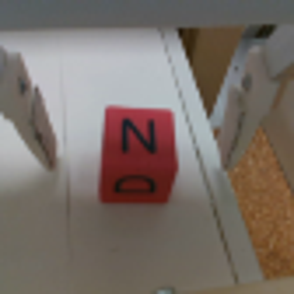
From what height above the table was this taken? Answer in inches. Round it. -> 7 inches.
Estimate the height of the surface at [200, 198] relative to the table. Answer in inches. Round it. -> 0 inches.
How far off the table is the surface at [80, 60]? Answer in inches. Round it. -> 0 inches.
